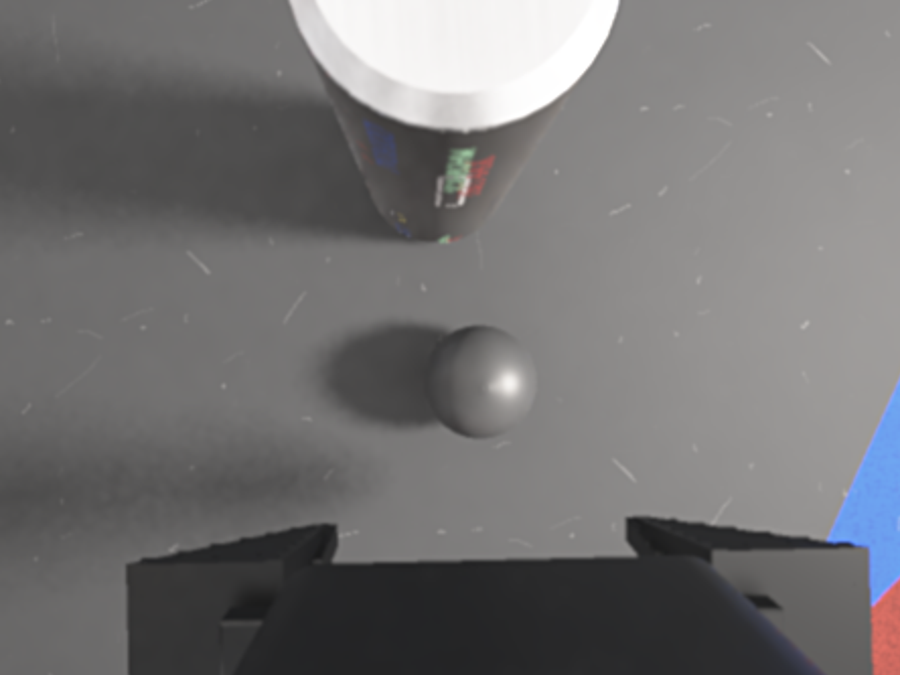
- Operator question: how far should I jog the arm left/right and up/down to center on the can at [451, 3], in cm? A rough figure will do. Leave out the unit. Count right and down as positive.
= (-1, -11)
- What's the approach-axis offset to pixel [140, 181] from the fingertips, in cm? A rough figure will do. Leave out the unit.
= 6
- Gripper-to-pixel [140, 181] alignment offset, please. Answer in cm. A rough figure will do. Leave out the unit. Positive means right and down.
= (-13, -11)
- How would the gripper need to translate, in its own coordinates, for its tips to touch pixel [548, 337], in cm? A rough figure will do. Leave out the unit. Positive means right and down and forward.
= (+3, -5, +6)
